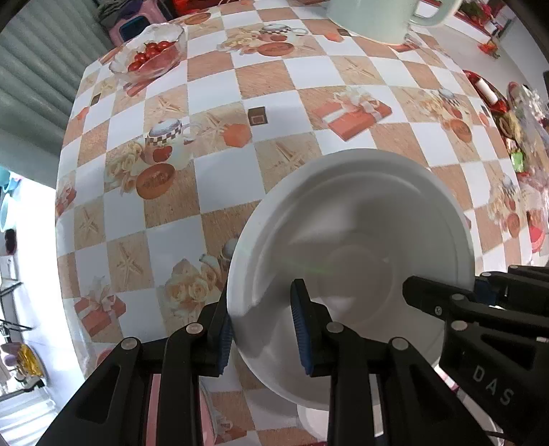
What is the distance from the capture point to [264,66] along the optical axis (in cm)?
23.9

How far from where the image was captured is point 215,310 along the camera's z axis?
0.089 m

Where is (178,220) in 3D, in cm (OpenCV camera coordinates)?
(-9.7, -0.3, 20.9)

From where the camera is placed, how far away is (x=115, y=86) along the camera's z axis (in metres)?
0.250

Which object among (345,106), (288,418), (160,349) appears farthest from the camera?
(345,106)

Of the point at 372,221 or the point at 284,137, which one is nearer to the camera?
the point at 372,221

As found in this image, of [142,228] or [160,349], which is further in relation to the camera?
[142,228]

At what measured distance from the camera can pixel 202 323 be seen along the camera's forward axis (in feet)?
0.257

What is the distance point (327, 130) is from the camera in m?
0.220

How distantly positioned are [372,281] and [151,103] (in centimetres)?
32.6

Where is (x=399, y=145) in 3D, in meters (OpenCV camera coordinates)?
(0.145, -0.090, 0.216)

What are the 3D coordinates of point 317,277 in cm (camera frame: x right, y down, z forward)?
(2.6, 3.3, 13.0)

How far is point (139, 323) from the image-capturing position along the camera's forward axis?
0.193m

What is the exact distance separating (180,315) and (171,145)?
0.187 m

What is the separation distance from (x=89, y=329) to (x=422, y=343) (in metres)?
0.355

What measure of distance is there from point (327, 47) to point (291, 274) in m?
0.321

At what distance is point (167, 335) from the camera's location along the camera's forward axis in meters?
0.191

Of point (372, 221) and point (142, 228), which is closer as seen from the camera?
point (372, 221)

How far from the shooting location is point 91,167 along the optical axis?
22.5 cm

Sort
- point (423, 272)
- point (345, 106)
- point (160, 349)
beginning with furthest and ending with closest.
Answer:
point (345, 106) → point (423, 272) → point (160, 349)

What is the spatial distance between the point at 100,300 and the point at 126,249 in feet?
0.266

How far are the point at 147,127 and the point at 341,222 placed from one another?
10.16 inches

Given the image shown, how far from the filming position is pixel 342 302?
0.429ft
